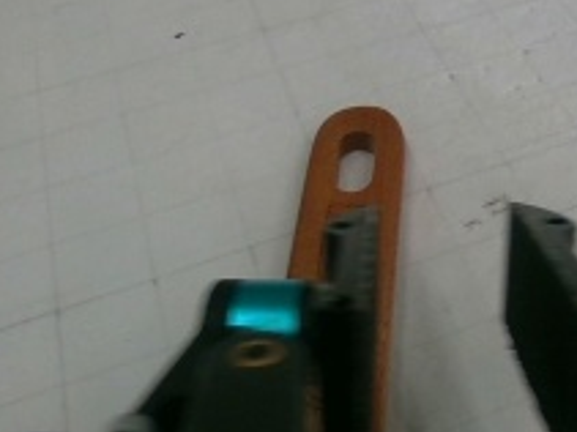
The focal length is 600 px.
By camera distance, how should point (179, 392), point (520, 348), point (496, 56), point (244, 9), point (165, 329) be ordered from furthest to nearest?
point (244, 9) > point (496, 56) > point (165, 329) > point (520, 348) > point (179, 392)

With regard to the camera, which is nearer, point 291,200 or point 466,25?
point 291,200

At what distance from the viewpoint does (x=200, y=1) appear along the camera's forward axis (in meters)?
0.21

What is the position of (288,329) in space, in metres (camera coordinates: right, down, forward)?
(0.000, 0.014, 0.075)

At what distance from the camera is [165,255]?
0.507 ft

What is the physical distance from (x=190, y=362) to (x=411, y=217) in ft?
0.28

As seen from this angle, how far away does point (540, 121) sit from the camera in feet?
0.52

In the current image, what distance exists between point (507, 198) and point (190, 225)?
0.267ft

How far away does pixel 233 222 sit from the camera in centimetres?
15.6

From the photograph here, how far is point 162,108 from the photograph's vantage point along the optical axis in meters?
0.18

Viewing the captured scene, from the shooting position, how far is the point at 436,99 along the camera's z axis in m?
0.17

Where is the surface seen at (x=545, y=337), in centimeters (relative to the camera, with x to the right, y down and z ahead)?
(3.6, 1.7, 8.0)

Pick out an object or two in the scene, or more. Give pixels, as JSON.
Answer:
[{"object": "handle", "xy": [351, 200]}]

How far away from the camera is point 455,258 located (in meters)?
0.14

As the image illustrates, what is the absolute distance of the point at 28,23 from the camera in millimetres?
218

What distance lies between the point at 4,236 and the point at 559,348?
14.4cm

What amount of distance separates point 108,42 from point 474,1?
120 mm

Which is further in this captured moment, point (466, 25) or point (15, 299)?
point (466, 25)
